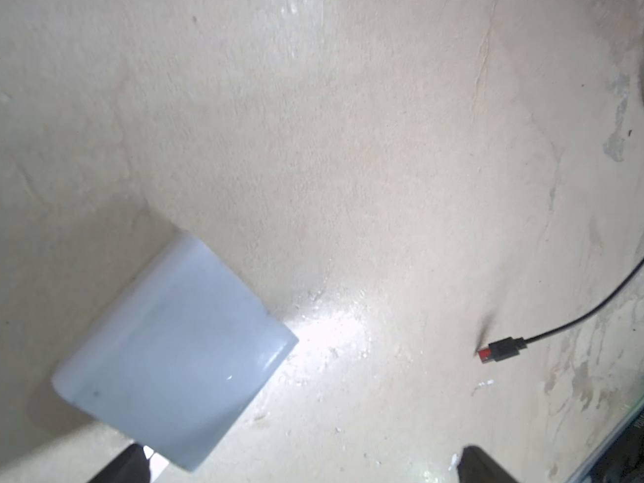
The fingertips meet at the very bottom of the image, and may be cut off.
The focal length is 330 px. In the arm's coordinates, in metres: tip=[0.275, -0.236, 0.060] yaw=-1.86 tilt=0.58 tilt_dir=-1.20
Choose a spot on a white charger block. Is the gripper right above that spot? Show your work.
White charger block: pixel (174, 356)
Where the gripper would land: (259, 395)
Error right in the image: about -0.033 m
Error up in the image: about 0.030 m
Image right, in the arm's axes = (cos(yaw), sin(yaw)) = (cos(-1.86), sin(-1.86)) = (-0.285, -0.958)
Image up, in the arm's axes = (-sin(yaw), cos(yaw)) = (0.958, -0.285)
Move = error right * image right + error up * image up = -0.033 * (-0.285, -0.958) + 0.030 * (0.958, -0.285) = (0.038, 0.023) m
Goal = tip + move = (0.275, -0.236) + (0.038, 0.023) = (0.313, -0.213) m
Length of the move = sqrt(0.038^2 + 0.023^2) = 0.044 m
Lined up (within 0.02 m)? 0.044 >= 0.02, so no
